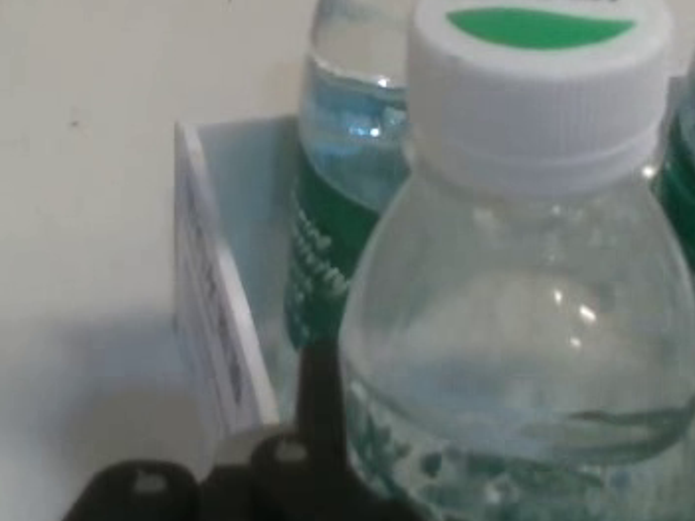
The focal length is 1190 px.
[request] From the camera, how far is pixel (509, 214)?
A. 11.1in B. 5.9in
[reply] B.
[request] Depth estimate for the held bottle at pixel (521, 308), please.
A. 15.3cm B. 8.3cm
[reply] A.
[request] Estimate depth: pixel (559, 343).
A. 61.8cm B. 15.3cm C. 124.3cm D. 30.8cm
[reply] B.
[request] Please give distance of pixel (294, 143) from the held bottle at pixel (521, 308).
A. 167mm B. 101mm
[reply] A.
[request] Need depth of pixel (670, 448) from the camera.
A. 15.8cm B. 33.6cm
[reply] A.
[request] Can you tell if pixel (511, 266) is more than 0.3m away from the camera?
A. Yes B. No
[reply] B.
